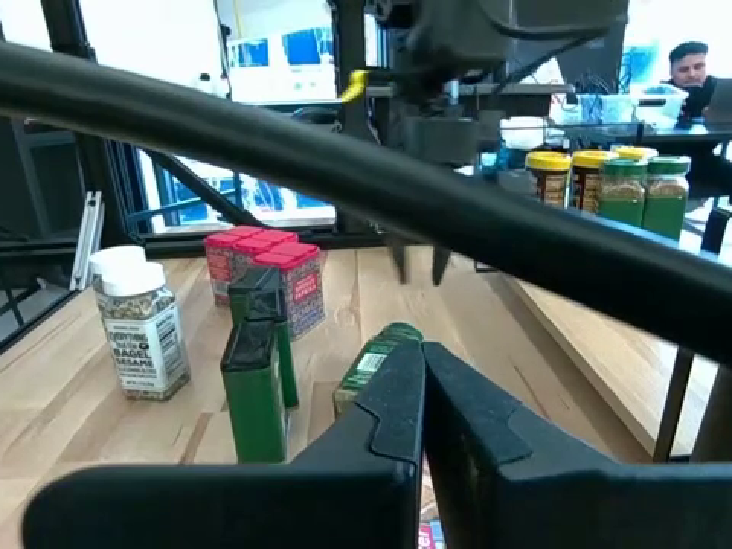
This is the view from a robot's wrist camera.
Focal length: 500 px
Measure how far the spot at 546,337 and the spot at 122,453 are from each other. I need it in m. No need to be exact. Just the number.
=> 0.37
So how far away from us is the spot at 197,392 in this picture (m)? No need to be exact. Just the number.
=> 0.42
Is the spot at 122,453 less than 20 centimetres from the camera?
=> no
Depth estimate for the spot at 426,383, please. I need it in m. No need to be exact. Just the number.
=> 0.09
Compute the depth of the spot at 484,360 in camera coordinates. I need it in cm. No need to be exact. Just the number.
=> 44
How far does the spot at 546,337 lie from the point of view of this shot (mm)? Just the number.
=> 473
